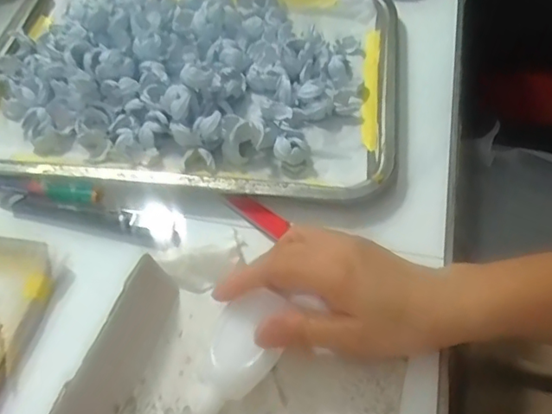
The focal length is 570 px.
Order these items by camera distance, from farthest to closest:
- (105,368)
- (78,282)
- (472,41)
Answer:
(472,41)
(78,282)
(105,368)

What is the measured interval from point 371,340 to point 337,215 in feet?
0.398

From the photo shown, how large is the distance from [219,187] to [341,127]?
12.0 cm

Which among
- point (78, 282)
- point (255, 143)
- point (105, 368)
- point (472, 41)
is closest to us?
point (105, 368)

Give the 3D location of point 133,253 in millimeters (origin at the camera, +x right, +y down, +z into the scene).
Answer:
(-101, 33, 418)

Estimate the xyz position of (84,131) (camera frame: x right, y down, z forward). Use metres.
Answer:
(-0.150, -0.060, 0.462)

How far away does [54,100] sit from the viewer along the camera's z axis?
473mm

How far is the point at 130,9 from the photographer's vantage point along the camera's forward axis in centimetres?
50.9

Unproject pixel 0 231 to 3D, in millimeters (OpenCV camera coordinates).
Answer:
(-196, 17, 428)

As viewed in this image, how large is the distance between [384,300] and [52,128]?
300 millimetres

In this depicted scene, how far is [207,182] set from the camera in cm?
42.3

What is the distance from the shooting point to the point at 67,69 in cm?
48.0

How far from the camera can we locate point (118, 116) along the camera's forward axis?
0.461 meters

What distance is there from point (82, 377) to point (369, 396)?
0.537ft

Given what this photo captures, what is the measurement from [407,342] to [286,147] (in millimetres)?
180

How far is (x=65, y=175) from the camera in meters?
0.439

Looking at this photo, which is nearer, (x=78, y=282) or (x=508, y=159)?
(x=78, y=282)

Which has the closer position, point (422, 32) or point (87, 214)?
point (87, 214)

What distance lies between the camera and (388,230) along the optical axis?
1.371ft

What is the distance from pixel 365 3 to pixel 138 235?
12.47 inches

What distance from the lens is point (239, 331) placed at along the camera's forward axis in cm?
36.4

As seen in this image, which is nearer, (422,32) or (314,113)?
(314,113)

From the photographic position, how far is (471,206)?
2.915ft
